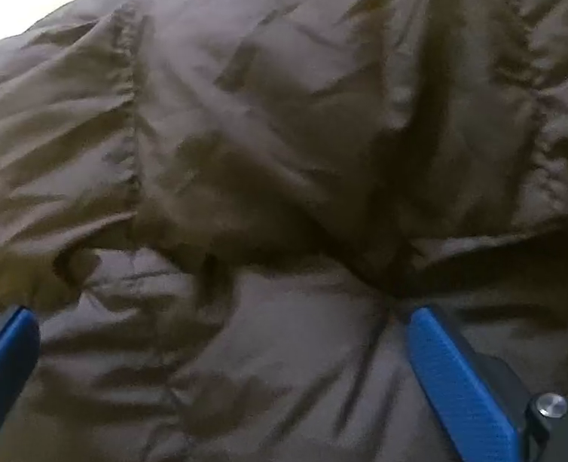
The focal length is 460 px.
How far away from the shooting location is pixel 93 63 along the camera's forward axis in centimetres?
13.2

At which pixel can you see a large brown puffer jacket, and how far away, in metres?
(335, 120), 0.116 metres

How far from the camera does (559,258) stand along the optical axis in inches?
4.74

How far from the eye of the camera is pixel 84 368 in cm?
12.2

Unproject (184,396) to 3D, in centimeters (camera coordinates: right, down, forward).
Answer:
(-2.7, 4.7, 12.3)

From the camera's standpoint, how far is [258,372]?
0.403 feet

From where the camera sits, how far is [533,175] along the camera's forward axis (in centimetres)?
11.2

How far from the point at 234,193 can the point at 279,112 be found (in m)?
0.024

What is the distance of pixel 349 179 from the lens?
12.0 cm

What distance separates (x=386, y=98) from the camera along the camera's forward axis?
0.113 metres

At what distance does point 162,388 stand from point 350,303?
0.058 meters

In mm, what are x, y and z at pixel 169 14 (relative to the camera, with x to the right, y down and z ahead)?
(-35, -67, 130)

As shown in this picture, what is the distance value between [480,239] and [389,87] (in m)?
0.048

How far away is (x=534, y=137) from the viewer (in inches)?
4.31

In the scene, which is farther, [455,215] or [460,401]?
[455,215]

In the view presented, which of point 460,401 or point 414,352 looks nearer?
point 460,401

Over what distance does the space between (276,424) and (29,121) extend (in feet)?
0.389
